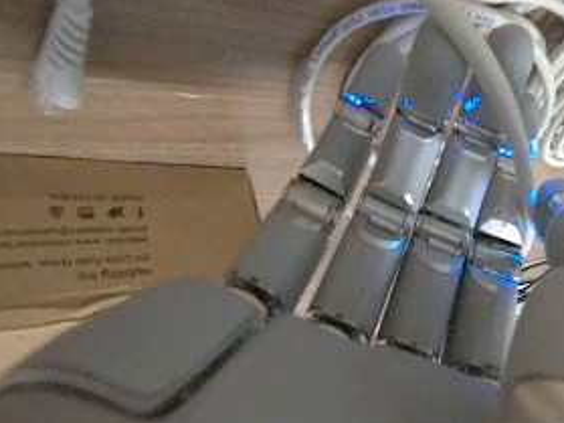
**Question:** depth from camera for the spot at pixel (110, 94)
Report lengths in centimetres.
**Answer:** 18.9 cm

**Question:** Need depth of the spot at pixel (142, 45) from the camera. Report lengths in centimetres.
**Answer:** 17.2 cm

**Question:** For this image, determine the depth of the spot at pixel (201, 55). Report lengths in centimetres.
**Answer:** 17.8 cm

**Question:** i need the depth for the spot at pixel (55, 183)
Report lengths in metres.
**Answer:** 0.208 m

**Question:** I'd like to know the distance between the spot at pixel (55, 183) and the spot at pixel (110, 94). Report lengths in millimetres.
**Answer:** 42 mm

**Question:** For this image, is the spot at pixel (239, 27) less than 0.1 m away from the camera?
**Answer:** No

